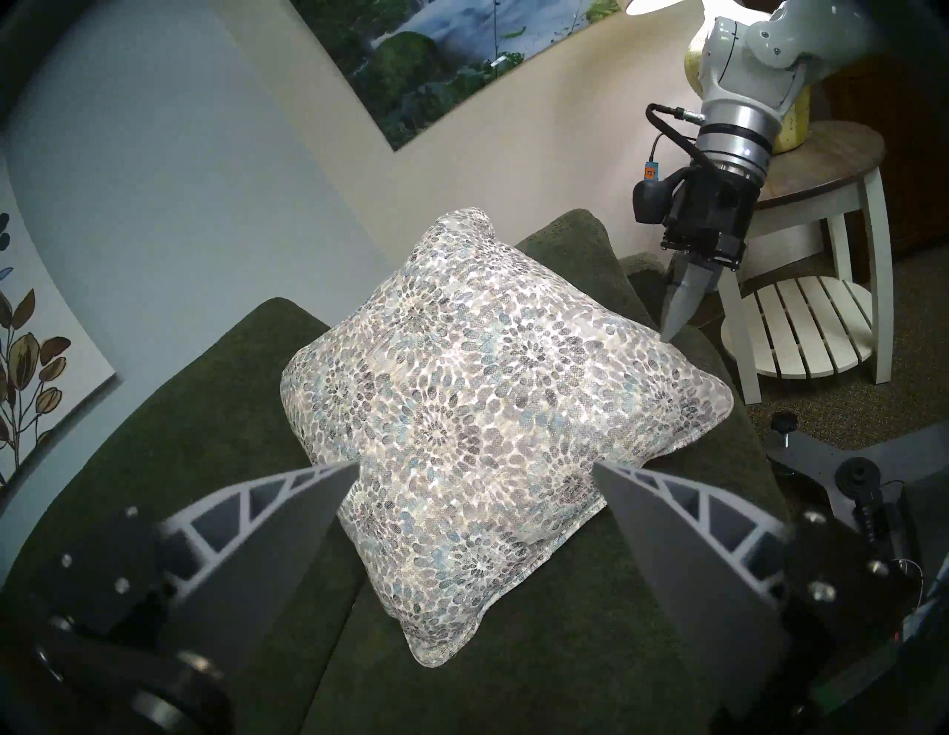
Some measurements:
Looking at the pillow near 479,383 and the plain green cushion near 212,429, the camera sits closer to the pillow.
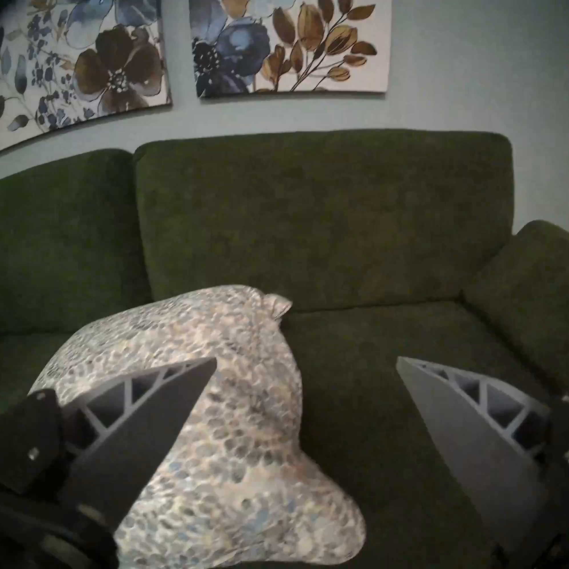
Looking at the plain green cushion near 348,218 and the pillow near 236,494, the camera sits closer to the pillow.
